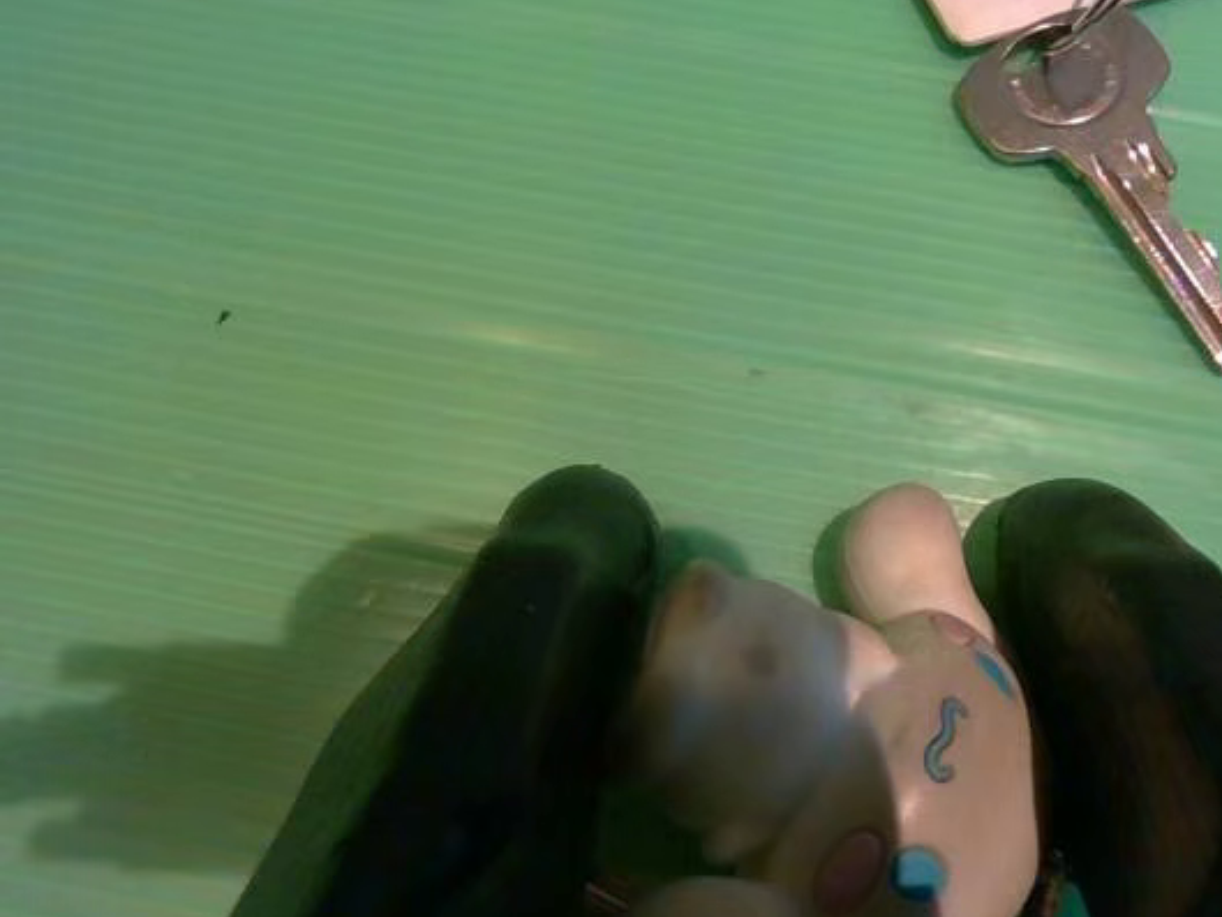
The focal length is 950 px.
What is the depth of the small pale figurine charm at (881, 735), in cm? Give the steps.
Actual size ≈ 3.3 cm
Endpoints: (636, 735), (1029, 735)
Apparent size = 1029 - 636 = 393 px
Distance = focal length × actual size / apparent size = 950 × 3.3 / 393 = 8.0 cm
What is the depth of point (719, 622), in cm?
8.1
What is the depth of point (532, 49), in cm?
13.4
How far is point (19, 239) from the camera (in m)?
0.124
